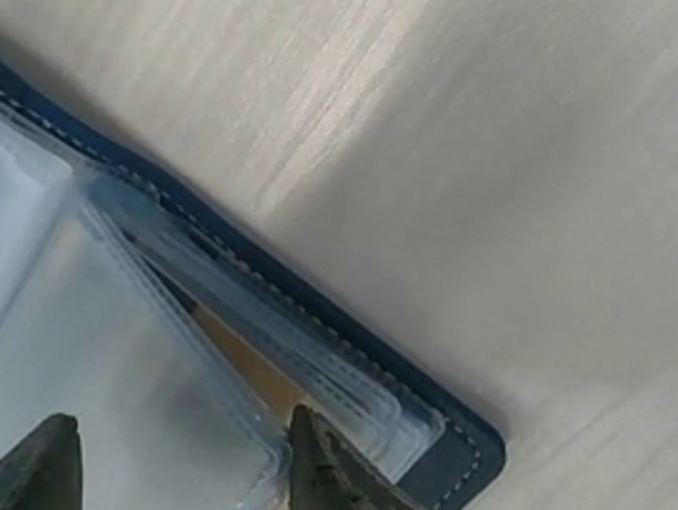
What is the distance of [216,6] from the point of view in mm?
154

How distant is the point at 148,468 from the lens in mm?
170

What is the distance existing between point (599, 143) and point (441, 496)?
63mm

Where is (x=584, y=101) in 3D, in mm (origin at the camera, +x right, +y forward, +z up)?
(34, 144, 21)

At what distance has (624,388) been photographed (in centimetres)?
15.6

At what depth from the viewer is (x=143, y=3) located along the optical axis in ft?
0.516

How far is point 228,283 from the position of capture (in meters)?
0.161

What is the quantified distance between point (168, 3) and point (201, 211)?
3.4 centimetres

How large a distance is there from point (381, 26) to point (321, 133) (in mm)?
19

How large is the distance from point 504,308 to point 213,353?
0.047 m

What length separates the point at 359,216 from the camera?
159mm

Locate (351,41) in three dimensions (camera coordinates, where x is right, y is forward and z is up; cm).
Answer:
(0.1, 15.0, 3.2)

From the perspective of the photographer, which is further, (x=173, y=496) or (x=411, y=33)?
(x=173, y=496)

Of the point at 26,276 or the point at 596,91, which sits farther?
the point at 26,276

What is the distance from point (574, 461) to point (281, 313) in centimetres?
5.3

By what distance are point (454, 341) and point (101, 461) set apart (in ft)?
0.219

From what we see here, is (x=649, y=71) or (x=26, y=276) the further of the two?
(x=26, y=276)

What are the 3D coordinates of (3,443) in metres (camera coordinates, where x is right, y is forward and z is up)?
(-0.065, 0.182, -0.037)

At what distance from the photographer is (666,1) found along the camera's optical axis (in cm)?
13.7

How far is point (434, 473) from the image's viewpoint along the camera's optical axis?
0.165m

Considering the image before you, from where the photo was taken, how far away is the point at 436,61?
147 mm
